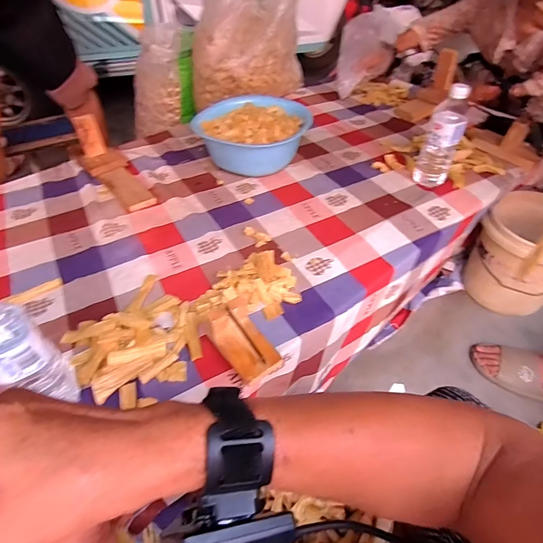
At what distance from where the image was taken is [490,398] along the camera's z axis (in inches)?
33.69

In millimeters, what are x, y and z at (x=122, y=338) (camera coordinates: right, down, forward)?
(-215, 97, 522)

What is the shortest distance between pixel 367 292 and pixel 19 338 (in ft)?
1.64

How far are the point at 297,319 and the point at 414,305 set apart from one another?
23.17 inches

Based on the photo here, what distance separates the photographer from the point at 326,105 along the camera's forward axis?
114.4cm

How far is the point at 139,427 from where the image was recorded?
0.594 feet

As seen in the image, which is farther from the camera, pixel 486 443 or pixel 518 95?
pixel 518 95

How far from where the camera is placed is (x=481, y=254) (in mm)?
996

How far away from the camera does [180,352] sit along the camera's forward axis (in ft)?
1.74

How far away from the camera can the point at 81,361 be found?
51.6 cm

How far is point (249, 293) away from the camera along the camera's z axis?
58.6cm

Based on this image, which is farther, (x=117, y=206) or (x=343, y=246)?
(x=117, y=206)

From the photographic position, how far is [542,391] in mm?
820

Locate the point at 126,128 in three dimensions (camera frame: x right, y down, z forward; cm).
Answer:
(-74.7, -73.7, 186.7)

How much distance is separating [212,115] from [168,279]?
1.754ft

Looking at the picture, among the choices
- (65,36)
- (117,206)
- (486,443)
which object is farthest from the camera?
(65,36)

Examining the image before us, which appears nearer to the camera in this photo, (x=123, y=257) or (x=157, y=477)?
(x=157, y=477)

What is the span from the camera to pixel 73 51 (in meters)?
1.19

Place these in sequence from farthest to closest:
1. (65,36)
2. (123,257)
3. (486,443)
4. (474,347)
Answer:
1. (65,36)
2. (474,347)
3. (123,257)
4. (486,443)

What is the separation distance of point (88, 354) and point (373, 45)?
1.13m

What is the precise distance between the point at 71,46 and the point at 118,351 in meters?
1.17

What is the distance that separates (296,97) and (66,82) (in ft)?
2.50

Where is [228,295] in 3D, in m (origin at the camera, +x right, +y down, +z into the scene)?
(-0.070, 0.039, 0.589)
